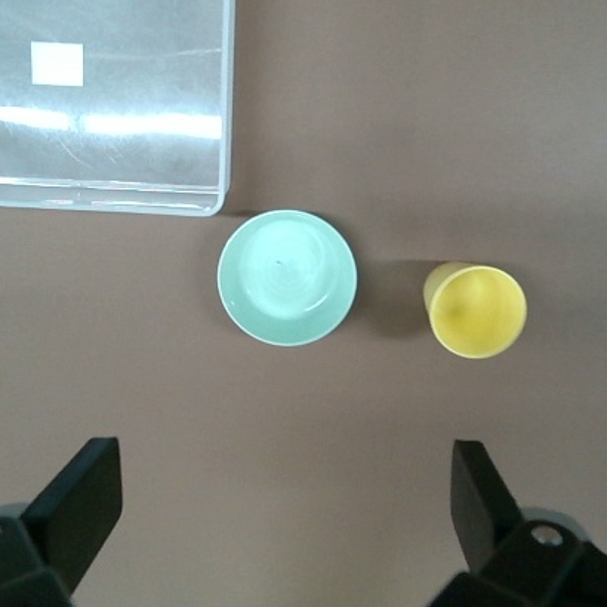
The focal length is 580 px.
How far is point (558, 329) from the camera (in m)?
0.548
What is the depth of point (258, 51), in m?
0.501
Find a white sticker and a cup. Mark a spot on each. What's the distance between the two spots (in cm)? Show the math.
White sticker: at (55, 59), depth ≈ 49.8 cm
Cup: at (475, 304), depth ≈ 52.6 cm
Difference across the image ≈ 43.2 cm
Depth difference = 52.6 - 49.8 = 2.8 cm
Distance = √(difference across the image² + depth difference²) = √(43.2² + 2.8²) = 43.3 cm
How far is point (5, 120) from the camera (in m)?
0.505
